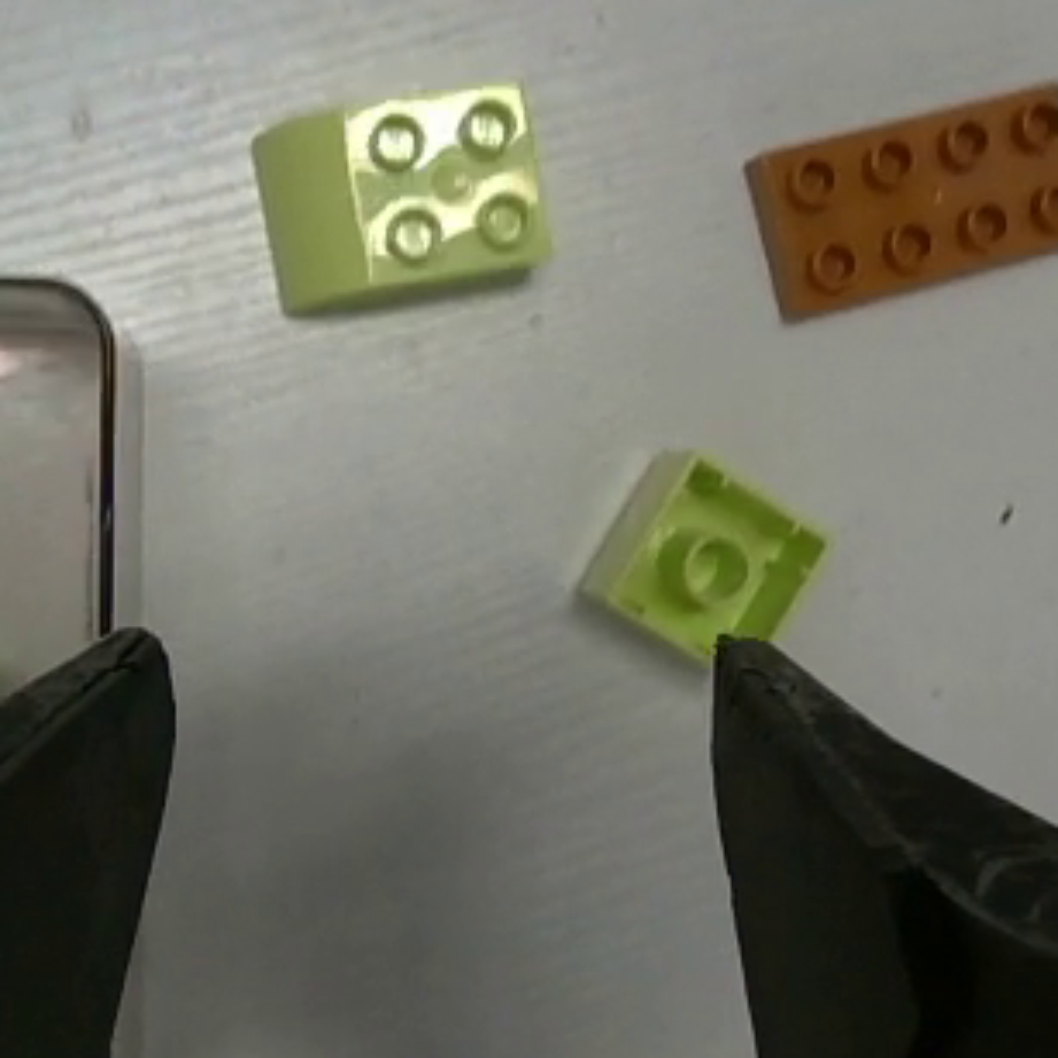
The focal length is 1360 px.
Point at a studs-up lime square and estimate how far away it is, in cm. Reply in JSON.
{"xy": [391, 194], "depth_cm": 23.2}
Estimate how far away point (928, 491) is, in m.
0.272
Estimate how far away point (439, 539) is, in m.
0.256
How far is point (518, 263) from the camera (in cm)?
23.8
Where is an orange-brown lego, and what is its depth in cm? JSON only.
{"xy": [966, 191], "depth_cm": 26.0}
